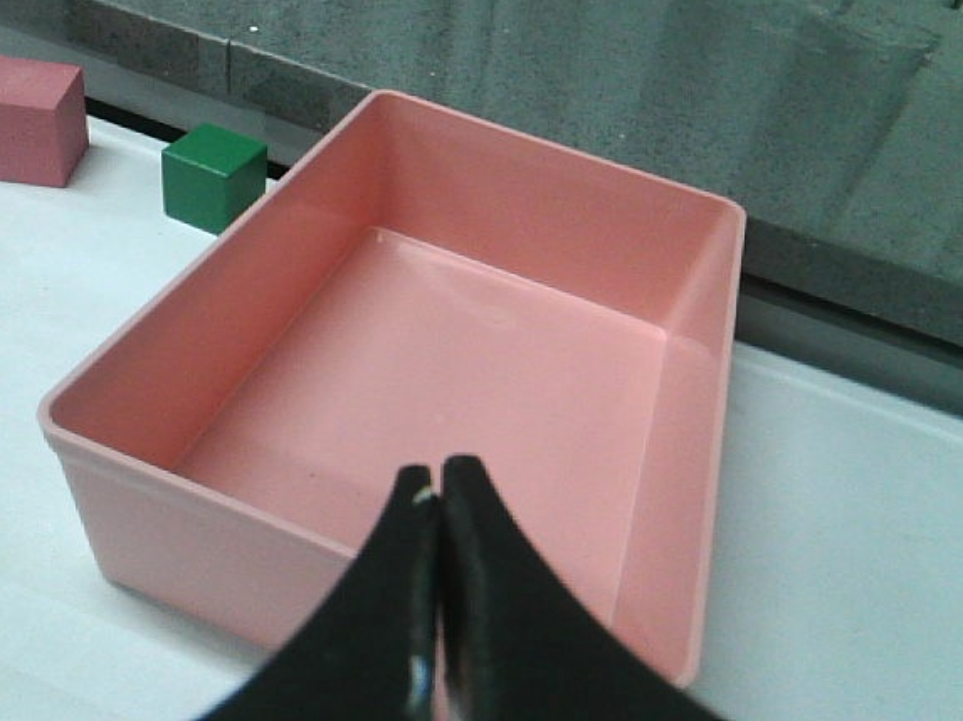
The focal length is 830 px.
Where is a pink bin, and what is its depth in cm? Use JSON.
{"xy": [172, 525], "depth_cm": 29.9}
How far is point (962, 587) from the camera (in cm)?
43.7
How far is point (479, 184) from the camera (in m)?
0.533
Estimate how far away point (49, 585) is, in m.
0.348
